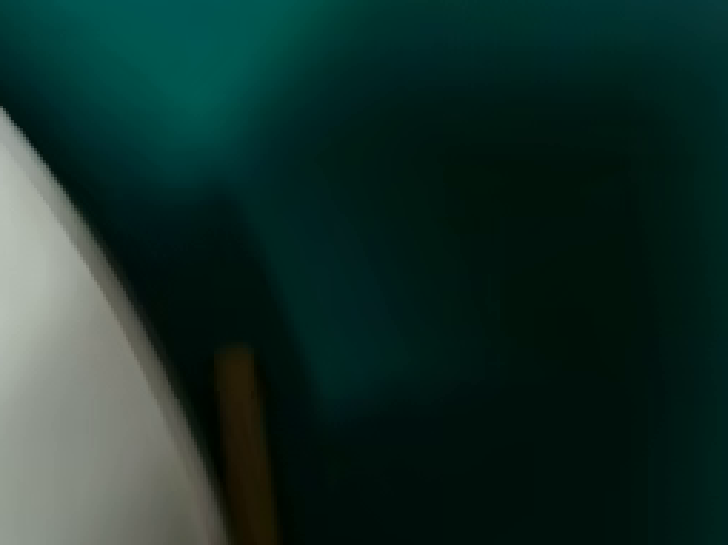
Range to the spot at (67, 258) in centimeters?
Approx. 10 centimetres.
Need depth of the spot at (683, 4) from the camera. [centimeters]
Approx. 9 centimetres.
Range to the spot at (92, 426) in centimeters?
Approx. 10 centimetres.
